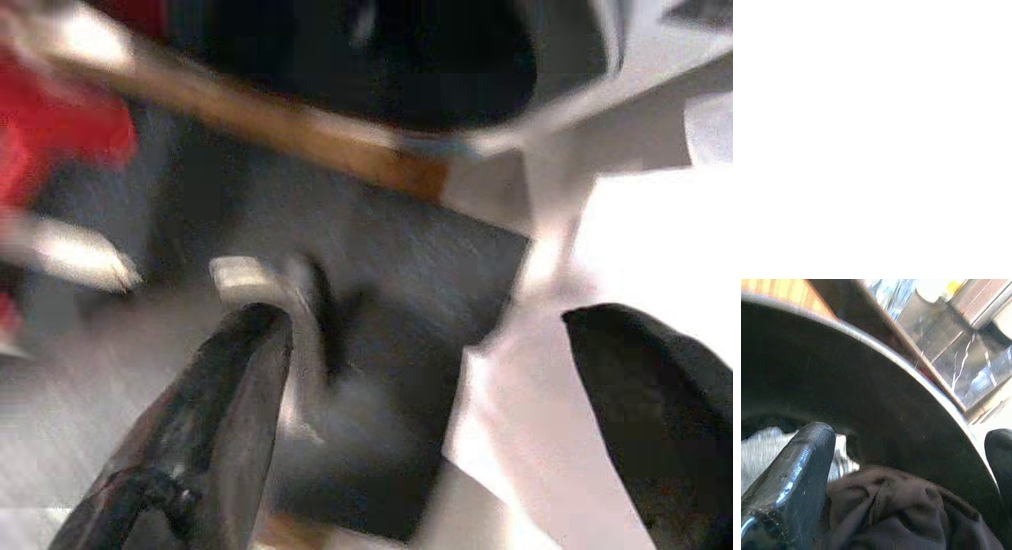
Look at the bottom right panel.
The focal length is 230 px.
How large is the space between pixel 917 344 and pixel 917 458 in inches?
14.03

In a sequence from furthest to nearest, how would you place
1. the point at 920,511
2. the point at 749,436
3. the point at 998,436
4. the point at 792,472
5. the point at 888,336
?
the point at 888,336 > the point at 749,436 > the point at 920,511 > the point at 998,436 > the point at 792,472

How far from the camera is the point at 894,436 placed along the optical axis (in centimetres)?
26.3

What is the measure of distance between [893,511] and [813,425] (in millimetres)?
80

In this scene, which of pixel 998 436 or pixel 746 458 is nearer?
pixel 998 436

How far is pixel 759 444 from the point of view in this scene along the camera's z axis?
25.4cm

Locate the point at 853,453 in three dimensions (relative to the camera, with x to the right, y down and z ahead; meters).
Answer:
(-0.031, 0.052, 0.314)

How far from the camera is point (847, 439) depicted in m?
0.311

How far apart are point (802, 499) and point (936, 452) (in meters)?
0.184

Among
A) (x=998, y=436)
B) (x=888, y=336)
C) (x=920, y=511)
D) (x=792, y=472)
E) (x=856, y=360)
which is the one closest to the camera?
(x=792, y=472)

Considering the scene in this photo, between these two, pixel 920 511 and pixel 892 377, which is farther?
pixel 892 377

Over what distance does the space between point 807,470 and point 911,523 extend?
0.286ft

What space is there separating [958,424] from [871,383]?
0.301ft

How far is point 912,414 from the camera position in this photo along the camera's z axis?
0.234m

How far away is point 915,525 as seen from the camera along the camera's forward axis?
0.424ft

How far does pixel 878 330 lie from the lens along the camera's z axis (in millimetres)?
456

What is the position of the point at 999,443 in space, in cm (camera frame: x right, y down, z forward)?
(4.8, 1.1, 8.9)

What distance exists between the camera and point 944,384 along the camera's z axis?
1.318ft

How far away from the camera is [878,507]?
0.152m

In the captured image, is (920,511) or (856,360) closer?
(920,511)

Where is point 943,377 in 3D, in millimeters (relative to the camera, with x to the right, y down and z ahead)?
(119, -67, 410)

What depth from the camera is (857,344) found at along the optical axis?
0.201 metres

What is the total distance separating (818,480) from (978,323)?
0.643m
